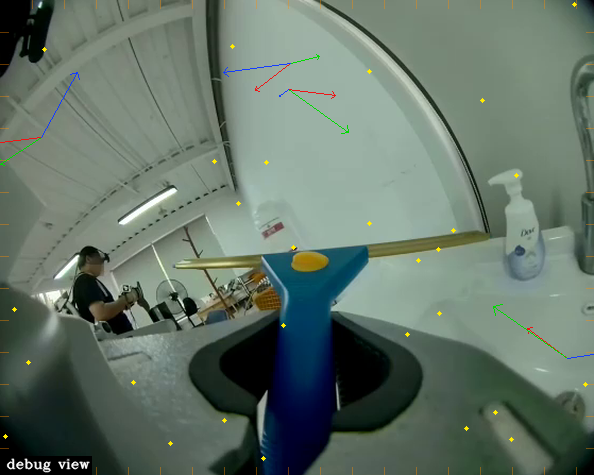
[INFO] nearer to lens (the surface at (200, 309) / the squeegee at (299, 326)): The squeegee at (299, 326).
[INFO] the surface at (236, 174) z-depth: 2.84 m.
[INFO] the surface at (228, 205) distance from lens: 3.82 m.
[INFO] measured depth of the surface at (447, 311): 0.21 m.
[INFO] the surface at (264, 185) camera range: 1.49 m.
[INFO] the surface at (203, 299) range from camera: 3.74 m.
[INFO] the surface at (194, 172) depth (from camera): 2.61 m.
